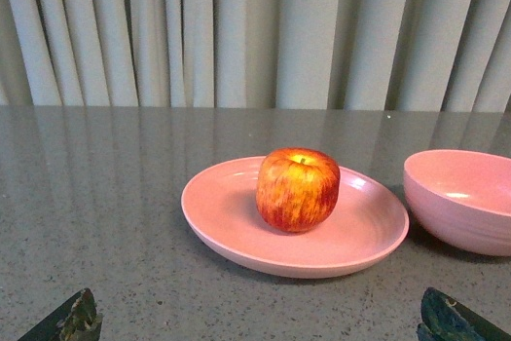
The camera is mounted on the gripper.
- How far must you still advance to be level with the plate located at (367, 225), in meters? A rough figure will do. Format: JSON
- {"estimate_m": 0.21}
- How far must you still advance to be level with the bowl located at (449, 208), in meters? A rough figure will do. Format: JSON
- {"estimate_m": 0.18}
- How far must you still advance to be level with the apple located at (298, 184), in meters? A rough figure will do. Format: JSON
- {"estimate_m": 0.19}
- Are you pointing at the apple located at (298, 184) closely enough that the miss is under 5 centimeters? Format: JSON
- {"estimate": false}
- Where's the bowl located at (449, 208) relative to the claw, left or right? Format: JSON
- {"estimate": "right"}
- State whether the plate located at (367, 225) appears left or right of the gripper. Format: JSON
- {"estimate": "right"}
